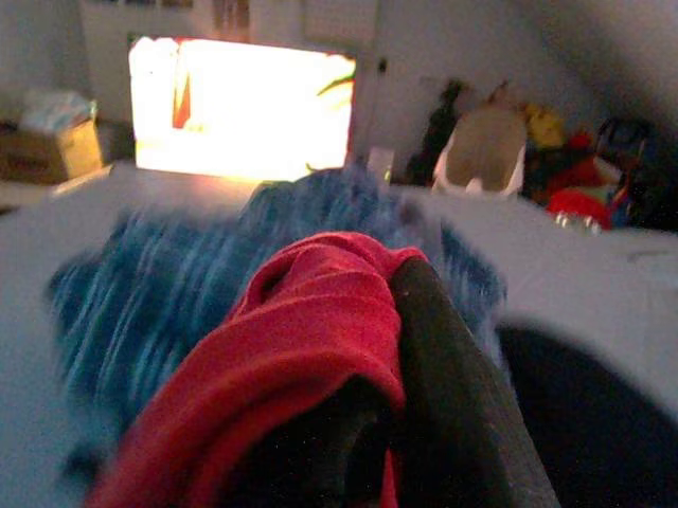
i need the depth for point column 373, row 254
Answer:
0.091 m
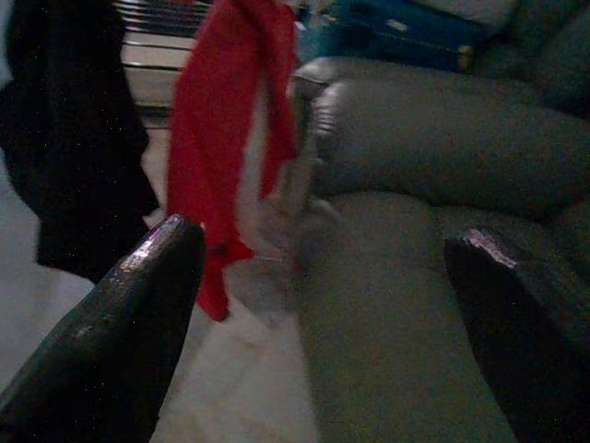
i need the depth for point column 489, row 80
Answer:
0.853 m
